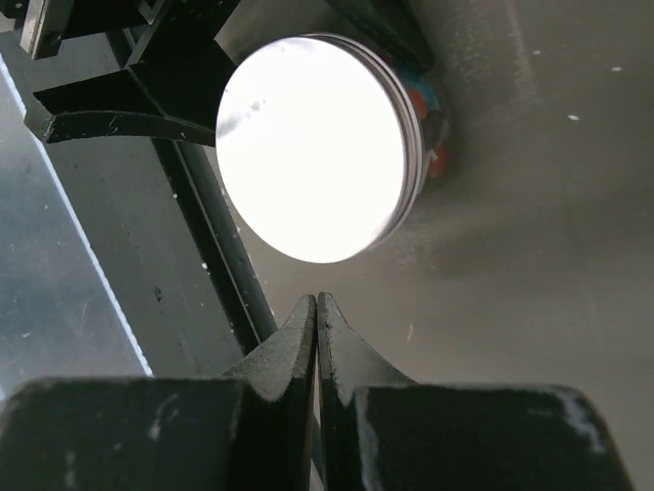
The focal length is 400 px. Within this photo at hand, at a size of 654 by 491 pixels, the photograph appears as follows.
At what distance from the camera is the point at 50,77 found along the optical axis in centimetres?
29.7

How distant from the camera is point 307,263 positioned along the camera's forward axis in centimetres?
24.7

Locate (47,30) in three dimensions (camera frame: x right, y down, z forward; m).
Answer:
(-0.089, -0.070, 0.126)

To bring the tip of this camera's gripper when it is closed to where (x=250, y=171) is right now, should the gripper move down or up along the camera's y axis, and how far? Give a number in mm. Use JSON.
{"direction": "up", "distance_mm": 51}

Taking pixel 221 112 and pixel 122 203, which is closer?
pixel 221 112

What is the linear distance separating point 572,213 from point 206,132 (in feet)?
0.54

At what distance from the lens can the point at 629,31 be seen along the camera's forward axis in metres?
0.14

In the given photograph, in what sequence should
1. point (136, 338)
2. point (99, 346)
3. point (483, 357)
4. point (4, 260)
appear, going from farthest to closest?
point (4, 260) > point (99, 346) > point (136, 338) > point (483, 357)

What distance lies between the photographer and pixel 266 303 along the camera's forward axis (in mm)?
294

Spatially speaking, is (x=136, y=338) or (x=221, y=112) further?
(x=136, y=338)

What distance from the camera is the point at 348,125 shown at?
0.13 m

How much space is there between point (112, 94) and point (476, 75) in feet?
0.49

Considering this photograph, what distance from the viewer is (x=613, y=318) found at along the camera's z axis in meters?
0.18

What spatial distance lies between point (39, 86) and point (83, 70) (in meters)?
0.06

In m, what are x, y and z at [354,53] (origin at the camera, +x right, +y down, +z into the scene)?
(0.009, -0.061, 0.125)

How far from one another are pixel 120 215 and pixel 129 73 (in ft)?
0.56

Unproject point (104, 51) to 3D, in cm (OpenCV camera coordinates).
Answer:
(-15.0, -13.3, 26.7)

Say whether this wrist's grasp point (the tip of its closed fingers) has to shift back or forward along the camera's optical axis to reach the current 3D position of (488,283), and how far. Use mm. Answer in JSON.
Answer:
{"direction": "forward", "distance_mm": 49}

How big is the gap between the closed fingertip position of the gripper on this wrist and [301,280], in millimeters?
104

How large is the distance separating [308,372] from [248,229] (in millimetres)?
186

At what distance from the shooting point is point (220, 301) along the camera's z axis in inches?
11.53

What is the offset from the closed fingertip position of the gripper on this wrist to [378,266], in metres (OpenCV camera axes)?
(0.033, -0.010, 0.075)

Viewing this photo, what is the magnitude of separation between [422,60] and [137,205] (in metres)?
0.23

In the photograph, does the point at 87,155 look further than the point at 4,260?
No

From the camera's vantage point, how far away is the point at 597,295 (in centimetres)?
17.7

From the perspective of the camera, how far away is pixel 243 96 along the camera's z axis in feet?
0.48

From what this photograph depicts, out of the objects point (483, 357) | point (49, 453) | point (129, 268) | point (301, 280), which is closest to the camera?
point (49, 453)
